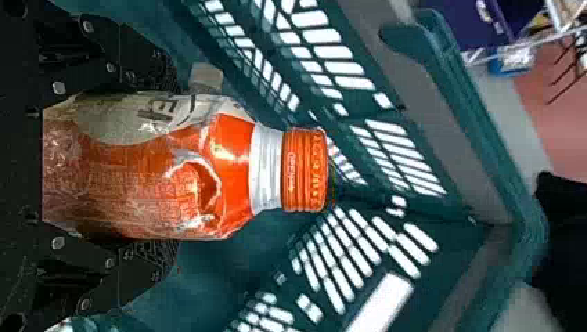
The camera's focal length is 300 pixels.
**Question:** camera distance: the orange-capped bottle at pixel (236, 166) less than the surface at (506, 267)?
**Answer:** Yes.

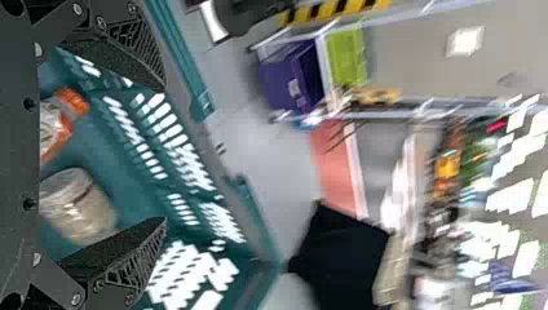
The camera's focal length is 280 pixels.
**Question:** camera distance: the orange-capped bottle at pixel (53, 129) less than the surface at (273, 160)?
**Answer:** Yes.

